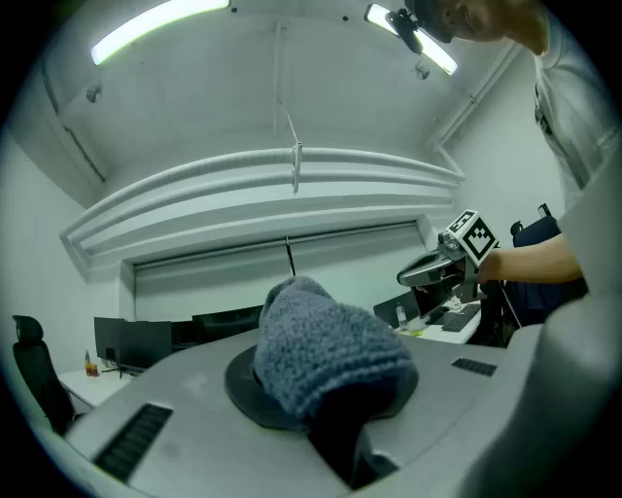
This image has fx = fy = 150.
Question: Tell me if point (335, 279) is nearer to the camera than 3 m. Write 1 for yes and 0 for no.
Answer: 1

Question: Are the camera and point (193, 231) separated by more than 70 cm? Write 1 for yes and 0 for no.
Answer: 1

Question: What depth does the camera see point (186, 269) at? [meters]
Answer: It's roughly 1.131 m from the lens.

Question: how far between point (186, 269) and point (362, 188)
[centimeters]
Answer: It comes to 190.4 cm.

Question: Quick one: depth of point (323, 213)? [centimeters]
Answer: Looks like 133.9 cm.

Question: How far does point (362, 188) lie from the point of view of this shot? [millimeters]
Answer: 1395 mm or so.

